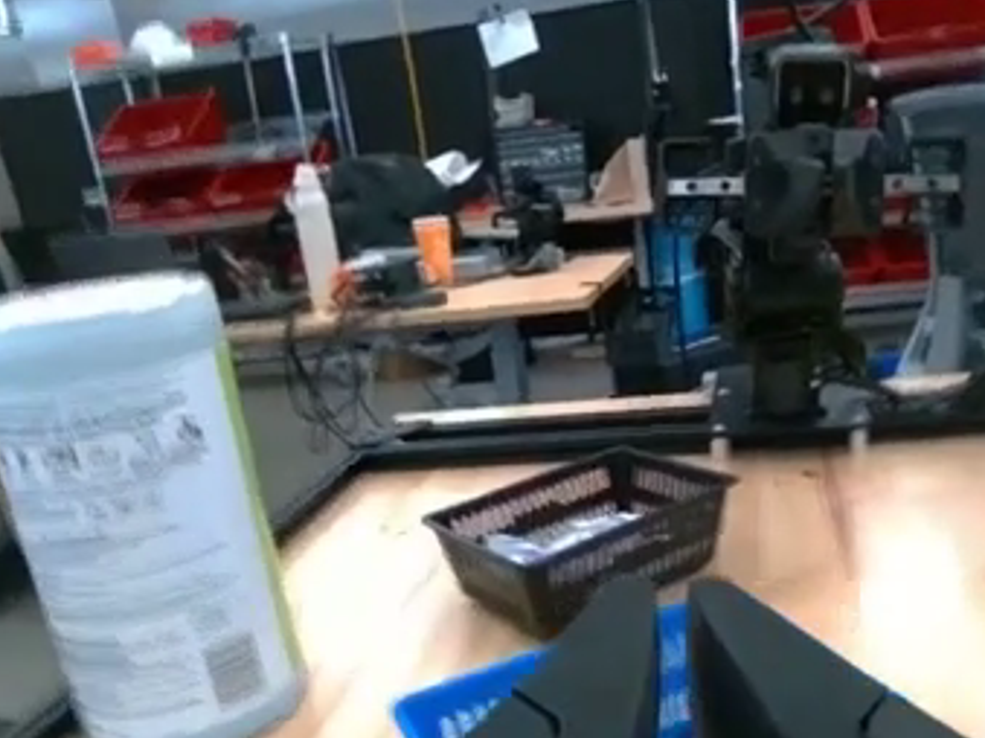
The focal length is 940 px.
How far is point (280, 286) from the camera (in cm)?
277.1
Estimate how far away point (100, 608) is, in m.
0.41
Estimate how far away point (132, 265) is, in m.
2.57
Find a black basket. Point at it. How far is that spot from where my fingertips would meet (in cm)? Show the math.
Where the fingertips would meet: pixel (676, 627), depth ≈ 11.0 cm
Black basket: pixel (655, 550), depth ≈ 53.1 cm
Forward = object depth - fingertip depth = 53.1 - 11.0 = 42.1 cm
Right of the fingertips ≈ 2.7 cm
Down from the fingertips ≈ 3.1 cm
Distance = √(forward² + right² + down²) = √(42.1² + 2.7² + 3.1²) = 42.3 cm
